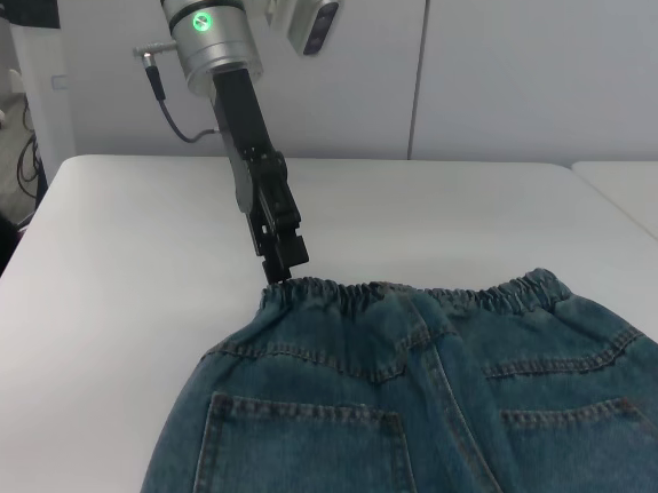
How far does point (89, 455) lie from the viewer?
37.4 centimetres

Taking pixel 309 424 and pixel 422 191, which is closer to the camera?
pixel 309 424

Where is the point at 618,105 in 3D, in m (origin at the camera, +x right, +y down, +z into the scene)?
(0.336, -0.163, 0.803)

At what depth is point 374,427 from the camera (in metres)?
0.40

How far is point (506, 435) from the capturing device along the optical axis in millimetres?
398

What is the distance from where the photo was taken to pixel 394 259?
1.931 feet

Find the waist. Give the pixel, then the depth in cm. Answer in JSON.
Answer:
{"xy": [426, 299], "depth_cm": 46.5}

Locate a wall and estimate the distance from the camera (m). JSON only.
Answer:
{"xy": [517, 57], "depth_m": 0.760}

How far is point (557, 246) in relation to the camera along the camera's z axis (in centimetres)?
62.9

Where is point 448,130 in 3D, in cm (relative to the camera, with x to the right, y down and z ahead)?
(13.8, -13.4, 79.8)

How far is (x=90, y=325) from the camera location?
0.48 metres

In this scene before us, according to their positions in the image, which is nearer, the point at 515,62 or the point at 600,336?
the point at 600,336

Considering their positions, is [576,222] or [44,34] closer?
[576,222]

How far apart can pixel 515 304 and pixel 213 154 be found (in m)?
0.42

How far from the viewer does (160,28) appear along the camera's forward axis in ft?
2.34

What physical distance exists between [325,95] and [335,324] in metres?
0.36

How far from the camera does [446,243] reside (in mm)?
621

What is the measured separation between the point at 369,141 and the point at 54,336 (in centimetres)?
43.8

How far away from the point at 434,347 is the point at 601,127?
510 mm
